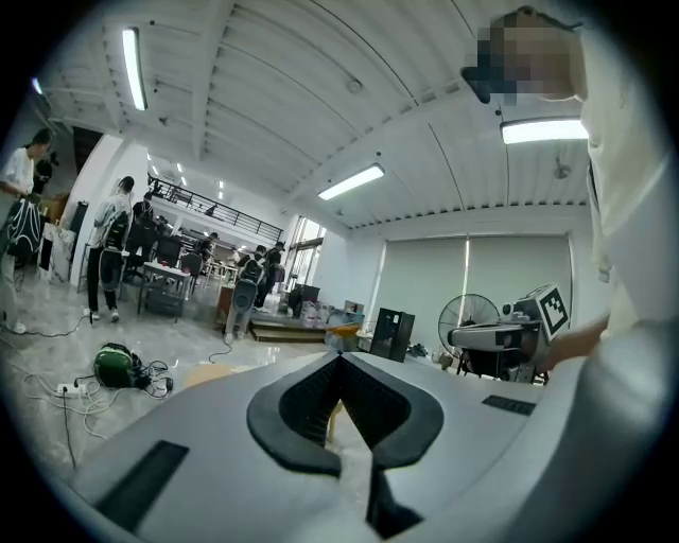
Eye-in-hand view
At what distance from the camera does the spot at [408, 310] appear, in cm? About 288.9 cm.
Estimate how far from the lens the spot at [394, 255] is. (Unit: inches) I'd estimate 137.1 in.
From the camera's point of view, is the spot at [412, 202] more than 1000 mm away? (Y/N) Y
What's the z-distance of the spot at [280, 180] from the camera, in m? 2.841 m, roughly.
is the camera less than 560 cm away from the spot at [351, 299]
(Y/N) Y
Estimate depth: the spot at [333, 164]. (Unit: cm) Roughly 207.1 cm.
